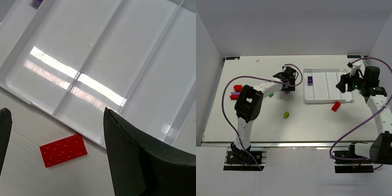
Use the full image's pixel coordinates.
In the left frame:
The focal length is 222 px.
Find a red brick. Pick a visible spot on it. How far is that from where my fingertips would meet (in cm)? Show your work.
Where the fingertips would meet: at (56, 113), depth ~ 14.9 cm
Red brick: at (64, 151), depth ~ 31.9 cm
Forward = object depth - fingertip depth = 31.9 - 14.9 = 17.0 cm
Right of the fingertips ~ 0.3 cm
Down from the fingertips ~ 7.3 cm
Distance = sqrt(forward**2 + right**2 + down**2) = sqrt(17.0**2 + 0.3**2 + 7.3**2) = 18.5 cm
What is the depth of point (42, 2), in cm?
34.1
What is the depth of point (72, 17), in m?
0.369
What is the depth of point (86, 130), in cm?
33.7
